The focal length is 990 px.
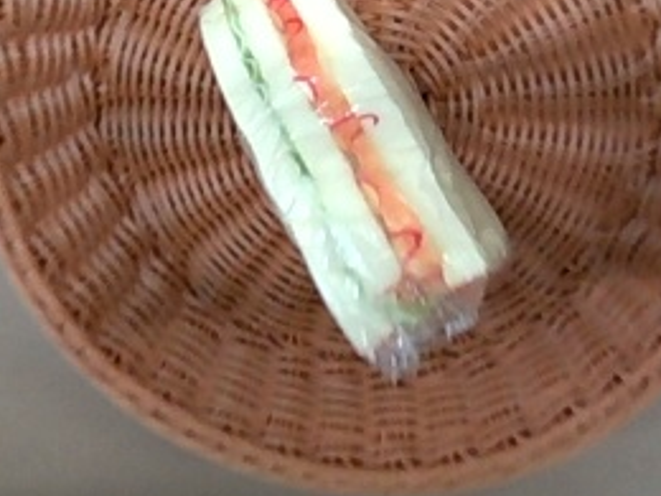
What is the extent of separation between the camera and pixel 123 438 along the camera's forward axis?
461 mm

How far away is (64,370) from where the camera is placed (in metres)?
0.452

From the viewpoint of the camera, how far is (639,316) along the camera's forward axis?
368 millimetres

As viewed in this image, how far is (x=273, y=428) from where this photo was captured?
40.3cm

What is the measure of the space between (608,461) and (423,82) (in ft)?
0.631

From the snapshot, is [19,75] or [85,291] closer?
[19,75]

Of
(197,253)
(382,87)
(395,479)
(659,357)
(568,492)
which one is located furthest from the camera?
(568,492)

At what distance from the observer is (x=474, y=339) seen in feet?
1.347

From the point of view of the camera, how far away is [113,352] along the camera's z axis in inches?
15.47

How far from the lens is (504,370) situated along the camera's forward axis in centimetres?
39.9

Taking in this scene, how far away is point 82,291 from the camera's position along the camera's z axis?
39.1 cm

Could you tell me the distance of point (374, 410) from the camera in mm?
408

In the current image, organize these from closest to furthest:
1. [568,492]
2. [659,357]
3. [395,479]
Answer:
[659,357]
[395,479]
[568,492]

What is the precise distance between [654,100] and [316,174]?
14.4 cm

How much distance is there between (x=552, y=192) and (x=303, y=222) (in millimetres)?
123

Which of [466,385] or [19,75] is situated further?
[466,385]

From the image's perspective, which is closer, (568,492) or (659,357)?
(659,357)

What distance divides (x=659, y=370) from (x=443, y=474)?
3.65 inches

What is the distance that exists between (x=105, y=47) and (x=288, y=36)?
0.305ft

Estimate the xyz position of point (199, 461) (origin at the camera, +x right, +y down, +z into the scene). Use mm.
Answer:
(-59, 98, 461)

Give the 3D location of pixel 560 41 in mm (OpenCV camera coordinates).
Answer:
(87, -77, 362)

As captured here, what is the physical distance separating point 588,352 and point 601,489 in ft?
0.315

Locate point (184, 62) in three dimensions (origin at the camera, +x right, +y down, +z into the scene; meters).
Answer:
(-0.056, -0.071, 0.383)
